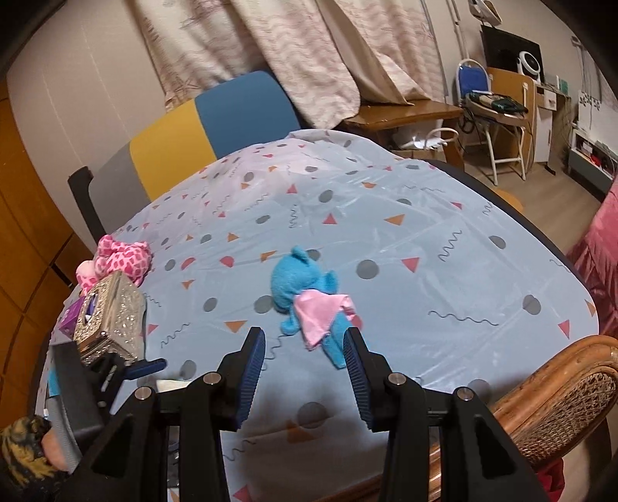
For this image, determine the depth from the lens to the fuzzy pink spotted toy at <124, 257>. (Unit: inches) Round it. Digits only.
16
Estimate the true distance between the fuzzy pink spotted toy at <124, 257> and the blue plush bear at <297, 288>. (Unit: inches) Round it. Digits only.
16
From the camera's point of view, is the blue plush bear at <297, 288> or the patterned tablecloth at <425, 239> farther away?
patterned tablecloth
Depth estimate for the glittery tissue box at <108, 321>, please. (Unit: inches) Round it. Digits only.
10
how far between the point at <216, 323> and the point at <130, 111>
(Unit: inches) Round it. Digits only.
51
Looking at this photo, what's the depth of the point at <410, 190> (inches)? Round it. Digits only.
16
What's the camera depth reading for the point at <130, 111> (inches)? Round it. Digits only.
31
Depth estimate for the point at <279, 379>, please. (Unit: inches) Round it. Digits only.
9
